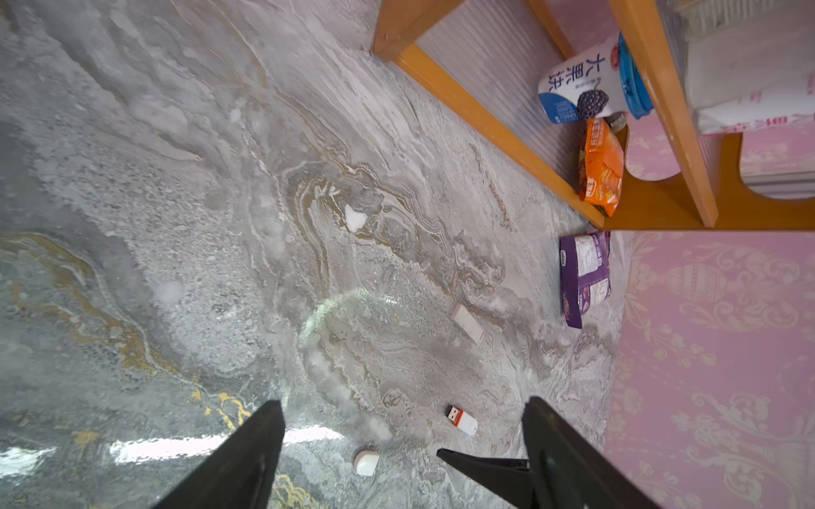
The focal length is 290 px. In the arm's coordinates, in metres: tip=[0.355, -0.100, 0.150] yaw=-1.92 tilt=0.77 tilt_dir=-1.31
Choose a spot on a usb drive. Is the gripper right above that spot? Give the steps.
Usb drive: pixel (463, 420)
Going straight down, the gripper lands at: (282, 317)
Error right in the picture ≈ 0.186 m
Error up in the picture ≈ -0.141 m
Picture right, in the arm's axes = (cos(yaw), sin(yaw)) = (cos(-1.92), sin(-1.92)) = (-0.342, -0.940)
Picture up, in the arm's axes = (-sin(yaw), cos(yaw)) = (0.940, -0.342)
Move = error right × picture right + error up × picture up = 0.186 × (-0.342, -0.940) + (-0.141) × (0.940, -0.342) = (-0.196, -0.127) m
New position = tip + move = (0.355, -0.100) + (-0.196, -0.127) = (0.159, -0.227) m
Distance to move = √((-0.196)² + (-0.127)²) = 0.234 m
Lined up (within 0.02 m)? 0.234 ≥ 0.02, so no
